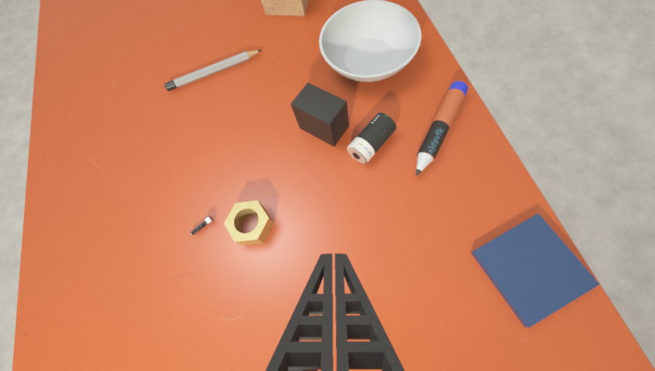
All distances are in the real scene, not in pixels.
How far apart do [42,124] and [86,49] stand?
124mm

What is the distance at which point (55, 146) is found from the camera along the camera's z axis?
38.0 cm

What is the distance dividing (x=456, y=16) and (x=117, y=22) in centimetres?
119.5

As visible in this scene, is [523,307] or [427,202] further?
[427,202]

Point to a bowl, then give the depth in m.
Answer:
(370, 40), 0.375 m

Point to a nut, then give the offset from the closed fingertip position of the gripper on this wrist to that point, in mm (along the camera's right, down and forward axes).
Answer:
[239, 218], offset (-90, 2, 174)

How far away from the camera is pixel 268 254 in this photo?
0.30 metres

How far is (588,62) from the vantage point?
1.06 m

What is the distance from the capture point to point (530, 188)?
292mm

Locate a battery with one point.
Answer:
(371, 137)

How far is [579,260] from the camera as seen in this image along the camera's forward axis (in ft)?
0.87

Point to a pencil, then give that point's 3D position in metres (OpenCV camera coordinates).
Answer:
(210, 69), at (-0.147, -0.145, 0.383)

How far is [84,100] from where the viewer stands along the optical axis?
0.40m

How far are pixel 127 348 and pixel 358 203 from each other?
10.04 inches

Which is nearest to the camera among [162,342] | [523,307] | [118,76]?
[523,307]

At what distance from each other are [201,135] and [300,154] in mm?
123

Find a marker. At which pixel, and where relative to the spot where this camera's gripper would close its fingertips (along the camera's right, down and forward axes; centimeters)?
(440, 125), offset (11.1, -9.1, 17.6)

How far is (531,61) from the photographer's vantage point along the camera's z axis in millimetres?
1093

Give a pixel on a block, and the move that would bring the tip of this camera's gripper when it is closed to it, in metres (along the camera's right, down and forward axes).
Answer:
[320,114], offset (-0.009, -0.100, 0.163)

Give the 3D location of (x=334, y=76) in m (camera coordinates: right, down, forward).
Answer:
(0.008, -0.130, 0.367)

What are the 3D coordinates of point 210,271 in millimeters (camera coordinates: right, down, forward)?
(-115, 85, 300)

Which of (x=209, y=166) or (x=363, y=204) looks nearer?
(x=363, y=204)

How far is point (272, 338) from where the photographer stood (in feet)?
0.89
